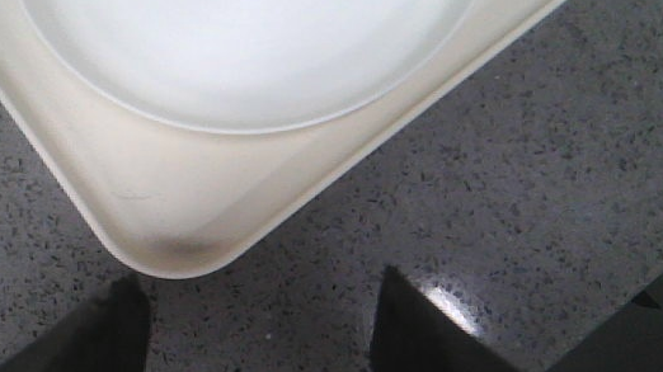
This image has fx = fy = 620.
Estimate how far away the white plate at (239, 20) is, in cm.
23.0
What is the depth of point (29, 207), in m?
0.237
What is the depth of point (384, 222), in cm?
22.3
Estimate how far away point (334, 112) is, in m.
0.223
